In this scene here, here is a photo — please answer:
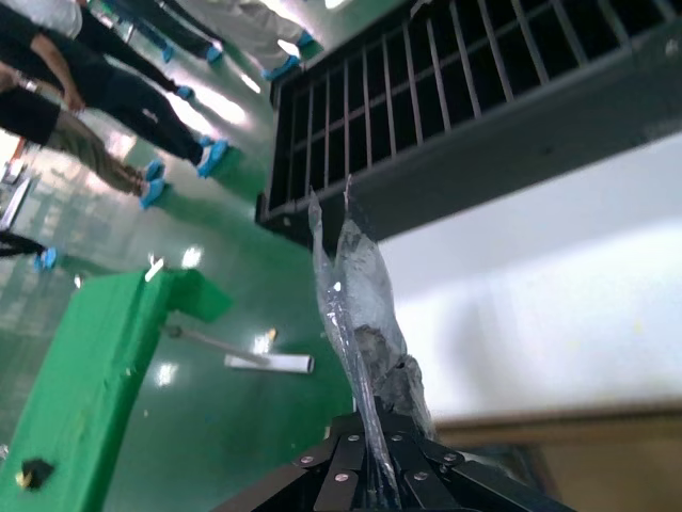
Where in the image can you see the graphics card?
(376,357)

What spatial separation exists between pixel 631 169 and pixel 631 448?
0.313 metres

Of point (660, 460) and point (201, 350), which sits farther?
point (201, 350)

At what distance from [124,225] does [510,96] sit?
3.340m

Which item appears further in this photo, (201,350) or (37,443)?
(201,350)

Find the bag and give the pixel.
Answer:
(358,321)

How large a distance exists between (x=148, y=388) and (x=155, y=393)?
0.071 m

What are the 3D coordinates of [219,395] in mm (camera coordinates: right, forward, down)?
(-530, 1821, 607)

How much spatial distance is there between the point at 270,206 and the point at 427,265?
0.255m

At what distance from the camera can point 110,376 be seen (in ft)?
3.406

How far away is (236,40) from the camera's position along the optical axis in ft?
8.258

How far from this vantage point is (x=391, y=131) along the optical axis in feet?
1.912

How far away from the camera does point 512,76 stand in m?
0.513

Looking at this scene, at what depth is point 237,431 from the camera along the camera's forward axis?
1.668 metres

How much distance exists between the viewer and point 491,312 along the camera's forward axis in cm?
53.2

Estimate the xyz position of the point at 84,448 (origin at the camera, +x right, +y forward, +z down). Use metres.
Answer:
(-0.616, 0.996, 0.463)

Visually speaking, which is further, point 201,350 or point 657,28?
point 201,350

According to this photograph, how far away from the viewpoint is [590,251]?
0.489 m

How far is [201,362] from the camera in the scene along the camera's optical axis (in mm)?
1991
